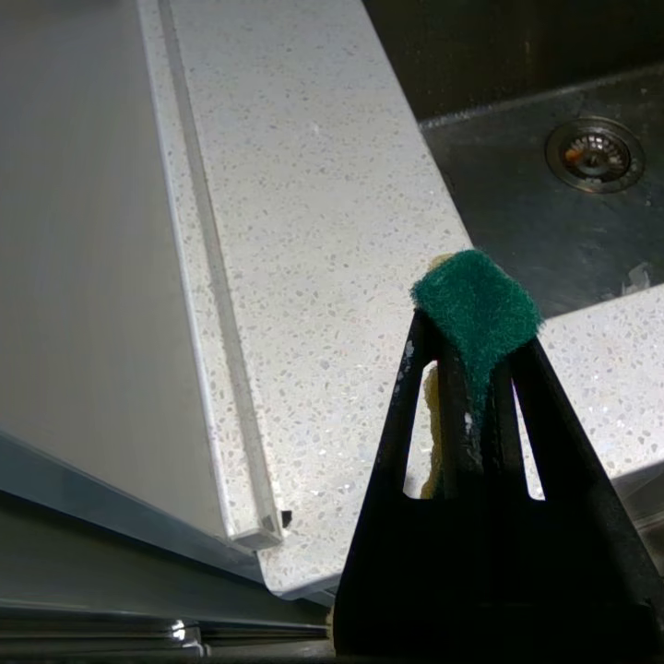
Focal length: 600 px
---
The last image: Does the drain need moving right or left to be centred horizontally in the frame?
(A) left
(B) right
(A) left
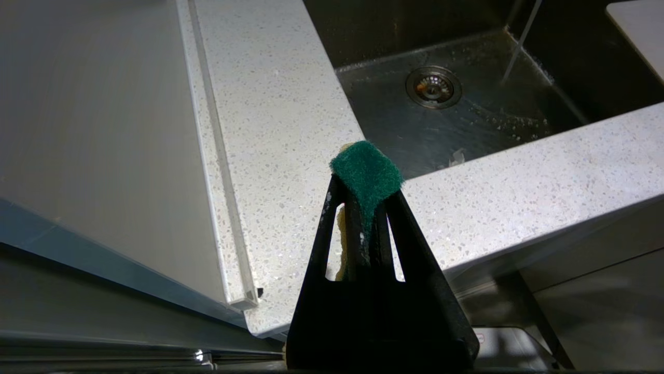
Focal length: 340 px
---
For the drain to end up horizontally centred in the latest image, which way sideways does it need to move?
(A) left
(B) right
(A) left
